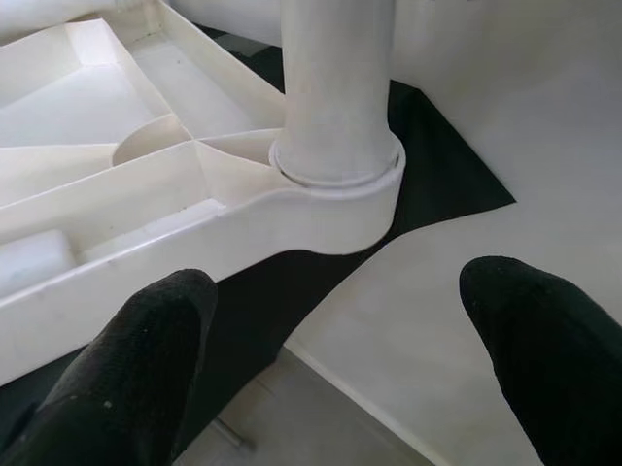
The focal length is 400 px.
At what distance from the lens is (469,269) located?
0.101 metres

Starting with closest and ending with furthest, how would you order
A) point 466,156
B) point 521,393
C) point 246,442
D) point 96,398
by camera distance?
1. point 96,398
2. point 521,393
3. point 466,156
4. point 246,442

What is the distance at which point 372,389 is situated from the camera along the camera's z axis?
0.840 metres

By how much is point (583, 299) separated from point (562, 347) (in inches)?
0.44

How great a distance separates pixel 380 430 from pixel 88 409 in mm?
956

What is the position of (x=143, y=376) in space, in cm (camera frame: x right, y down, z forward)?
(-2.8, 2.3, 6.4)

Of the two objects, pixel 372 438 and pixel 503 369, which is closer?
pixel 503 369

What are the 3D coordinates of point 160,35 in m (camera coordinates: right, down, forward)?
(-0.151, -0.194, 0.386)

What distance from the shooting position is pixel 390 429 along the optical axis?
2.908 feet

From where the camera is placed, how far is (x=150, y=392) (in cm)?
6.4

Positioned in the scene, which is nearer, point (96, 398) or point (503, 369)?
point (96, 398)

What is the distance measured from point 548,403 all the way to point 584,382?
0.010 metres

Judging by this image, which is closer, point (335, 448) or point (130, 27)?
point (130, 27)

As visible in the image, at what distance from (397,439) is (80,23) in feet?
3.060

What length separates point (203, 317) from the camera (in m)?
0.088

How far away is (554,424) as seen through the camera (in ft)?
0.231

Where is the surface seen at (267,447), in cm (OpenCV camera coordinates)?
(-10.3, 47.5, 87.1)

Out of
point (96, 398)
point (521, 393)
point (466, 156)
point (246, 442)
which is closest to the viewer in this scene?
point (96, 398)

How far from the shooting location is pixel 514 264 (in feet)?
0.301

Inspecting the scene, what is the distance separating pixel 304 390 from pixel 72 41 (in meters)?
0.818

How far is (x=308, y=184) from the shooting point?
174 millimetres

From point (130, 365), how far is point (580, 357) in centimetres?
7.3

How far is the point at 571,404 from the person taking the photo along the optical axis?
66 mm
